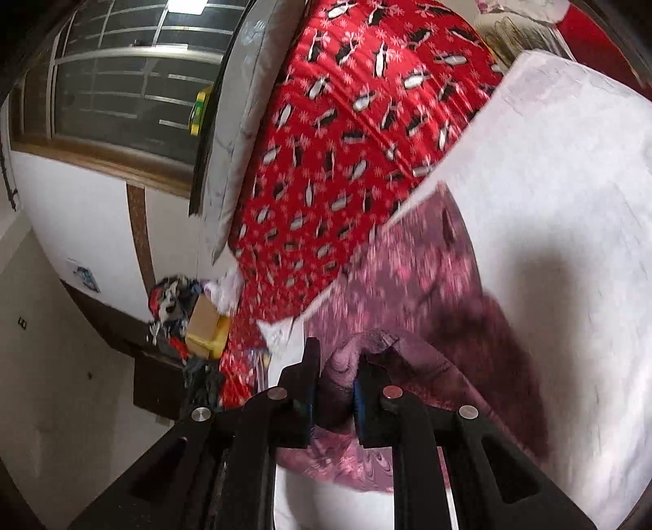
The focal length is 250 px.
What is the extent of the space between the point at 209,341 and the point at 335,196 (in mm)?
990

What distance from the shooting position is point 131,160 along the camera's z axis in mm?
703

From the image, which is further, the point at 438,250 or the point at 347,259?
the point at 347,259

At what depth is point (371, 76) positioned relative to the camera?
29.4 centimetres

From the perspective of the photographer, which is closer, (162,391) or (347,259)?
(347,259)

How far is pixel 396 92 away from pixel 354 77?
0.232ft

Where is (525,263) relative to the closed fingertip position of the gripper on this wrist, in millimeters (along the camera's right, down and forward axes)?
(163, -49, 36)

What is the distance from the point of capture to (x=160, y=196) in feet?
2.637

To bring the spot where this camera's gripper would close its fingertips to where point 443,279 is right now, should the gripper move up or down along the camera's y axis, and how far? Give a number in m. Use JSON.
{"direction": "up", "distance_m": 0.035}

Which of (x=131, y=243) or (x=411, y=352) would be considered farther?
(x=131, y=243)

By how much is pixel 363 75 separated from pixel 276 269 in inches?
20.28

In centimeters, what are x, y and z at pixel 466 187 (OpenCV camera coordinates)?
(16.7, -11.2, 26.3)

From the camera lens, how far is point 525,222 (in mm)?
172

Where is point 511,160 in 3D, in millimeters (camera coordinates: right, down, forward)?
(195, -127, 196)

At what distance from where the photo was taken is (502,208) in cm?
20.2

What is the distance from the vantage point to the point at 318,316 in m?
0.535

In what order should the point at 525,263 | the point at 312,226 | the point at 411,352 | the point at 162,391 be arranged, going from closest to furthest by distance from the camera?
1. the point at 411,352
2. the point at 525,263
3. the point at 312,226
4. the point at 162,391

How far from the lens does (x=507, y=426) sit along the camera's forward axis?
12.8 centimetres

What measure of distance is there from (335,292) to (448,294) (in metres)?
0.280

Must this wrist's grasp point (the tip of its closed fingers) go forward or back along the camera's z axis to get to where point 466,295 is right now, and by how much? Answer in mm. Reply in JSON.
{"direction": "forward", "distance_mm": 85}

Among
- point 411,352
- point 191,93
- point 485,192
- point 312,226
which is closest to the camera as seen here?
point 411,352

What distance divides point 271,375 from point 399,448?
895mm

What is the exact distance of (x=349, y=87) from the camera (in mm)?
312

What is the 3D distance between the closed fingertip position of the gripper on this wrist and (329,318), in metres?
0.360

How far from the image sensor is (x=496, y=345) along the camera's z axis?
17.0 cm

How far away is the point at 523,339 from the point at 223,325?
125.0 centimetres

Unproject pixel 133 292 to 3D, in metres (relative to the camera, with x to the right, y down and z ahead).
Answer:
(-1.401, 0.098, 1.375)
